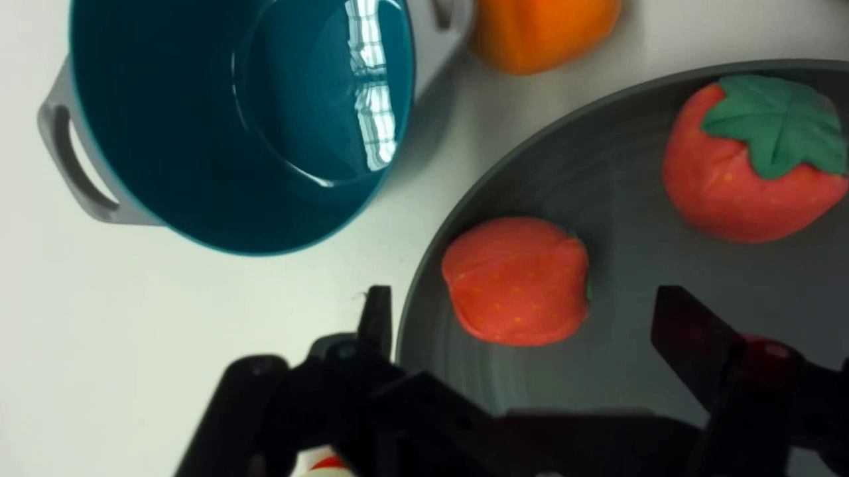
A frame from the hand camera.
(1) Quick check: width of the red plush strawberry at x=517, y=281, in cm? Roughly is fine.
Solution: about 5 centimeters
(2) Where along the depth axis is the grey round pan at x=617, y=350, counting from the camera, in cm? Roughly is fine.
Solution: about 21 centimeters
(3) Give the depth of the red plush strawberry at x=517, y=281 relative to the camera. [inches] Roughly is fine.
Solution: about 7 inches
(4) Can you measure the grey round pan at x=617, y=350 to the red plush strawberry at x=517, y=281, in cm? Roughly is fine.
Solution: about 8 centimeters
